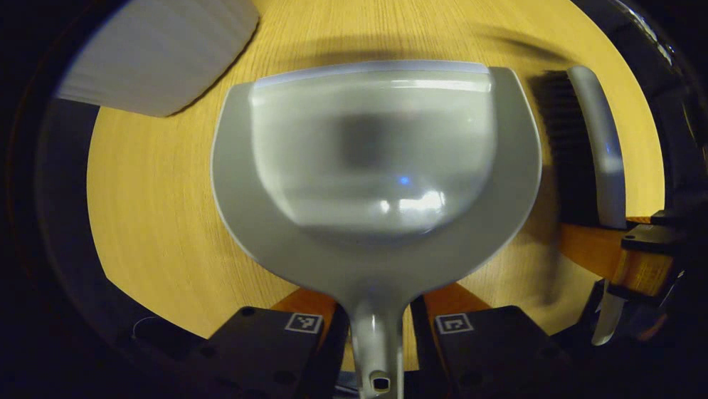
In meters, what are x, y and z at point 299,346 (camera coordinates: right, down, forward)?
(-0.020, 0.058, 0.061)

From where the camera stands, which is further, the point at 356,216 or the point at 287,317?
the point at 356,216

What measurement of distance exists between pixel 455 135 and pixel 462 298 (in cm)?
10.6

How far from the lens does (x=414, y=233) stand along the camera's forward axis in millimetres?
133

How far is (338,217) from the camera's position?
0.455 feet

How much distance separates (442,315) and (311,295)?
6.5 cm

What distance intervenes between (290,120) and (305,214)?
0.068 m

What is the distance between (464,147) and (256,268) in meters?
0.184

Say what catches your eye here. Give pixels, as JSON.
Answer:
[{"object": "dustpan", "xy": [380, 161]}]

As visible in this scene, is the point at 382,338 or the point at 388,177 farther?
the point at 388,177

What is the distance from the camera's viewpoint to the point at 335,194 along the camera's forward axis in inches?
5.43

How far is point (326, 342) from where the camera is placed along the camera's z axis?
69mm

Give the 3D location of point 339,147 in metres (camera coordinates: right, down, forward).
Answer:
(-0.009, -0.035, 0.133)

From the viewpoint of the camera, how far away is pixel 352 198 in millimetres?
137

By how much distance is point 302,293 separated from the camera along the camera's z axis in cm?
10.8

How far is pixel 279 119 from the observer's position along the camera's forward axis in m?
0.132

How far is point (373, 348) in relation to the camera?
0.292 feet
